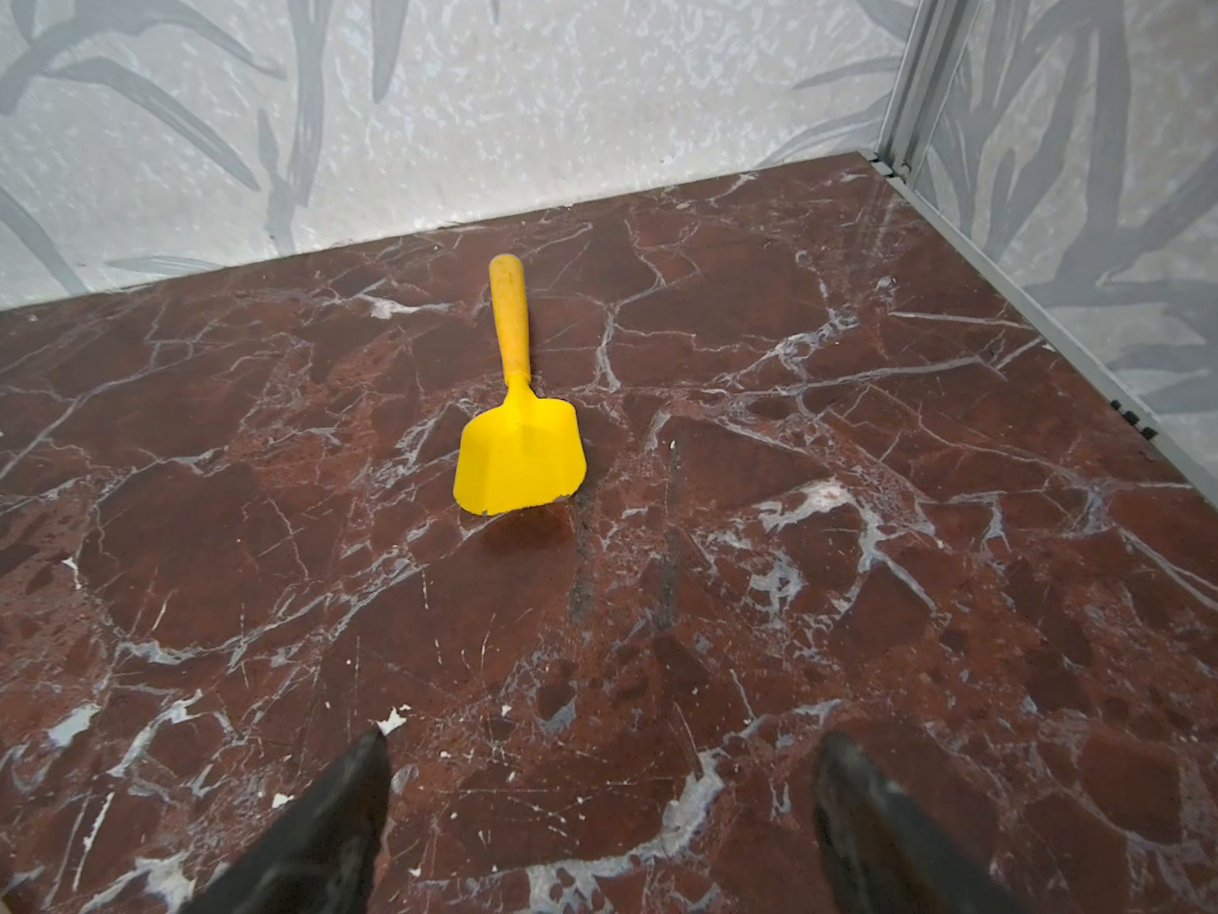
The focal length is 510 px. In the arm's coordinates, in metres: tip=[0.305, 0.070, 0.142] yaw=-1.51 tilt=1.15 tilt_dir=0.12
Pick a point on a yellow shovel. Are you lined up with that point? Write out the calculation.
Yellow shovel: pixel (519, 461)
Going straight down, the gripper lands at: (633, 832)
Error right in the picture ≈ -0.054 m
Error up in the picture ≈ 0.164 m
Picture right, in the arm's axes = (cos(yaw), sin(yaw)) = (cos(-1.51), sin(-1.51)) = (0.061, -0.998)
Picture up, in the arm's axes = (-sin(yaw), cos(yaw)) = (0.998, 0.061)
Move = error right × picture right + error up × picture up = -0.054 × (0.061, -0.998) + 0.164 × (0.998, 0.061) = (0.160, 0.064) m
Target = tip + move = (0.305, 0.070) + (0.160, 0.064) = (0.465, 0.134) m
Distance to move = √(0.160² + 0.064²) = 0.172 m
Lined up (within 0.02 m)? 0.172 ≥ 0.02, so no
